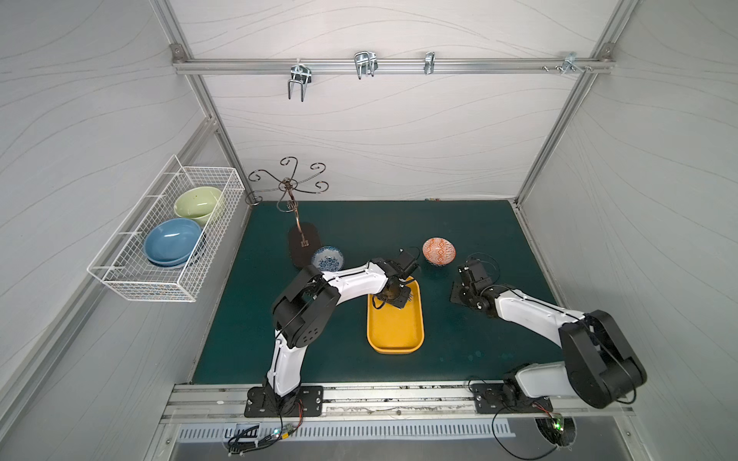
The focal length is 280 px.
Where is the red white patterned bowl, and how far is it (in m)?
(439, 251), 1.059 m
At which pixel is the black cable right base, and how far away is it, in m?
(498, 407), 0.741 m
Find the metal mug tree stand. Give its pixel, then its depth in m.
(289, 186), 0.839 m
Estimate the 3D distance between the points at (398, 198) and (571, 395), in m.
0.901
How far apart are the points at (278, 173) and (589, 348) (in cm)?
84.8
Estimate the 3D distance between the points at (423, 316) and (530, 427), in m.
0.371
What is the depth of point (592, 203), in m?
0.869
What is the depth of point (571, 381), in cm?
47.4
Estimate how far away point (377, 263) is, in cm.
69.1
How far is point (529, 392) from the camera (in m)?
0.629
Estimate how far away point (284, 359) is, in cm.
56.1
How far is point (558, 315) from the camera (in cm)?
50.9
